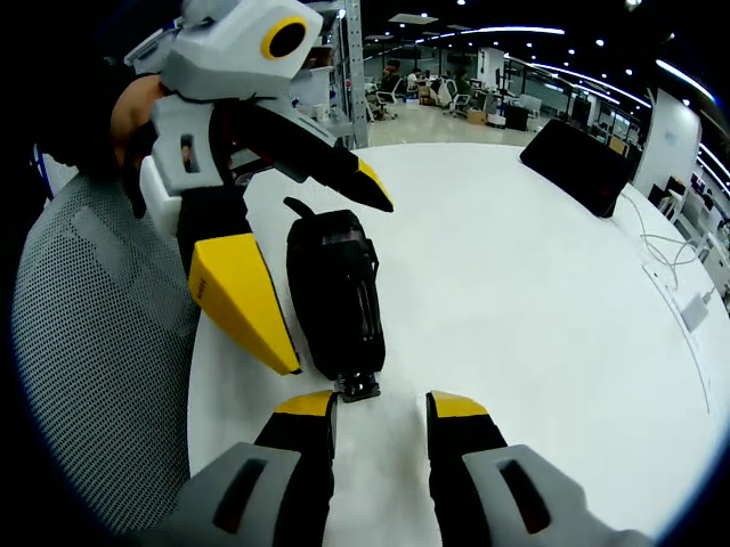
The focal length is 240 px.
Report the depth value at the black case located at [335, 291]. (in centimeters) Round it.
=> I'd say 12 centimeters.
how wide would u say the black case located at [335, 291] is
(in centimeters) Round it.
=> Around 5 centimeters across.
